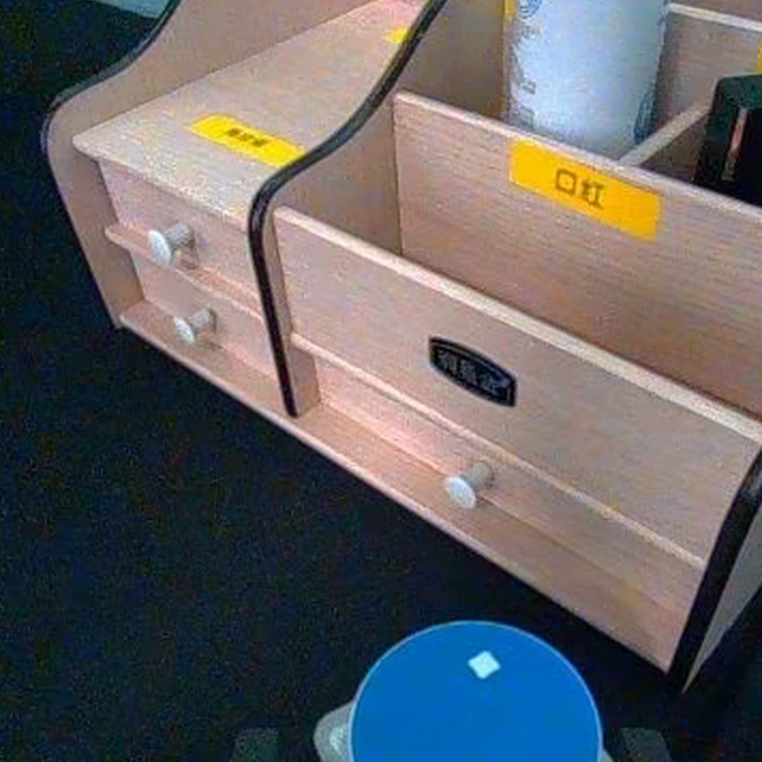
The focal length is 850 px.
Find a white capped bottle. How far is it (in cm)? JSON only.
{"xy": [587, 48], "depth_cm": 23.4}
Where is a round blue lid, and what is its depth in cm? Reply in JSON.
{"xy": [478, 741], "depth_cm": 17.6}
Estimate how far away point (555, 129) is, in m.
0.253
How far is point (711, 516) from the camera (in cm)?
20.6
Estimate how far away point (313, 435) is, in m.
0.309
